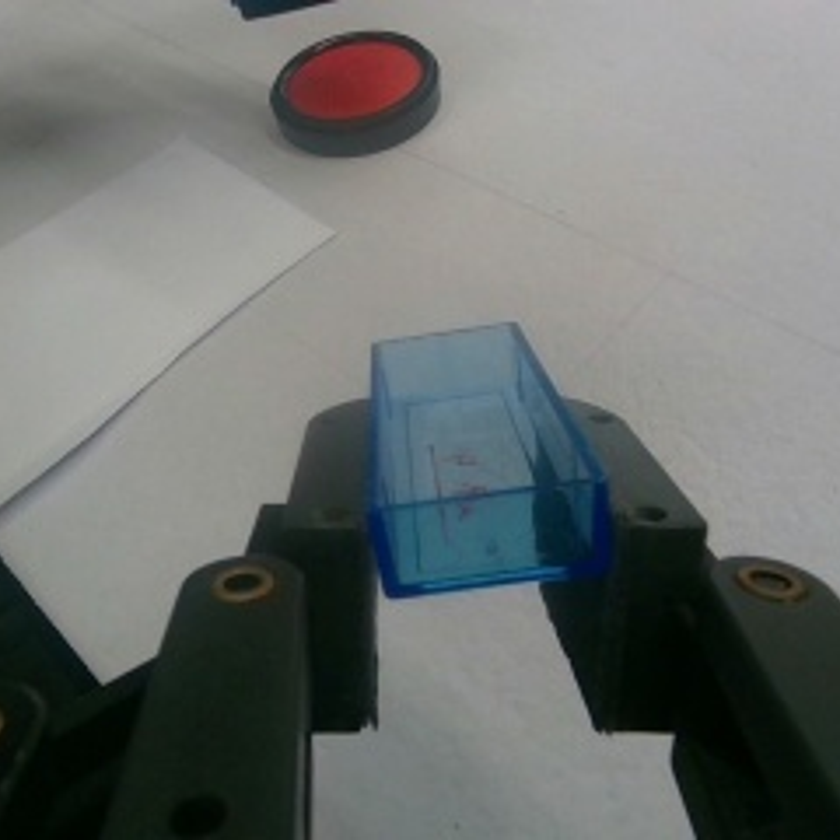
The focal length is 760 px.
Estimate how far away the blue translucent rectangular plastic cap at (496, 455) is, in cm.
8.6
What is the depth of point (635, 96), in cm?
29.2
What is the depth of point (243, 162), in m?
0.304
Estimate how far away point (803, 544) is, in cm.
18.3
